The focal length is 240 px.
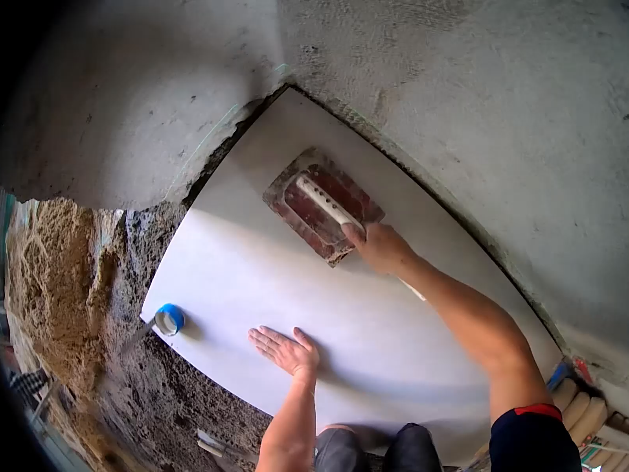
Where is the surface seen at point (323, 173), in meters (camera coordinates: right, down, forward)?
(0.015, -0.125, 0.478)

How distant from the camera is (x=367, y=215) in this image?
0.47 metres

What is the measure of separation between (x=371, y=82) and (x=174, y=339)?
72.8 centimetres

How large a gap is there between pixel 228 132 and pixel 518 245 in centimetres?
67.5

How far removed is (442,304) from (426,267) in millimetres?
63

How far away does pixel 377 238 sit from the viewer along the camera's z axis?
0.39m

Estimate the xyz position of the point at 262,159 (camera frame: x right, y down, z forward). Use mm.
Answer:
(-132, -186, 563)

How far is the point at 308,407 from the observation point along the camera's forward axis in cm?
40.3

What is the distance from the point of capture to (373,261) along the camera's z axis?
14.99 inches

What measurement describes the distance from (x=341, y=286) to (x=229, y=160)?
15.84 inches

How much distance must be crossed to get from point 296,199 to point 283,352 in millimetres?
347

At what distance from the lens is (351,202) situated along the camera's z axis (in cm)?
45.9

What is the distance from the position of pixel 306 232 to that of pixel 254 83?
1.062 ft

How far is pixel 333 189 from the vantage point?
467 mm

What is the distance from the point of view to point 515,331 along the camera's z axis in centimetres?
22.8

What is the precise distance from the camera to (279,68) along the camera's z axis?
420 mm

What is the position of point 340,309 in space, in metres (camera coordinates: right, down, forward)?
(0.057, 0.167, 0.529)

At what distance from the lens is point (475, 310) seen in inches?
10.98
